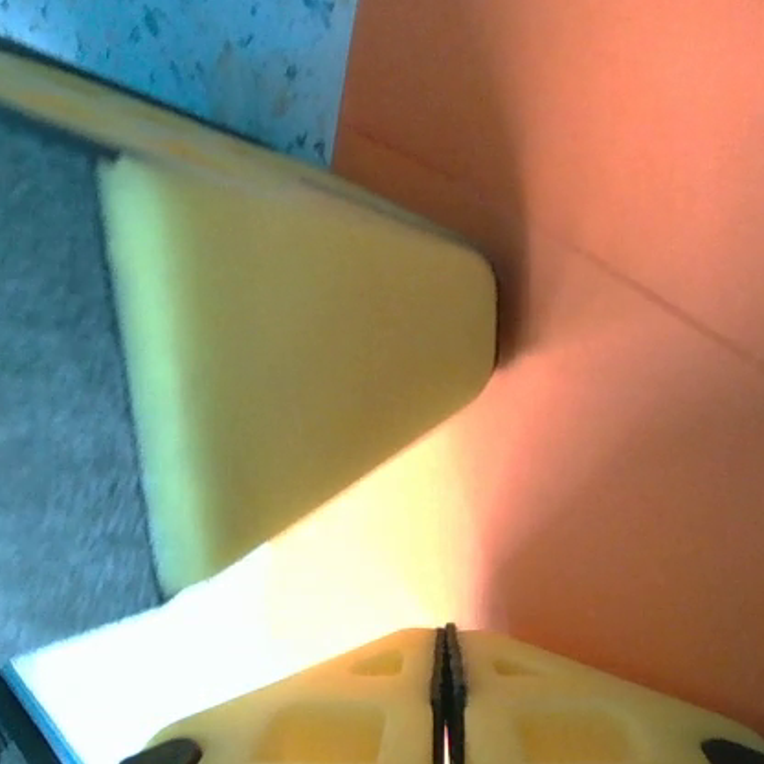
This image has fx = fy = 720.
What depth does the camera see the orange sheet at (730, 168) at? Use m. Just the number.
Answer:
0.059
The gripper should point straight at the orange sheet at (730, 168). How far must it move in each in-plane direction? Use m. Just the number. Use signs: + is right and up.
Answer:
(0.023, 0.063)
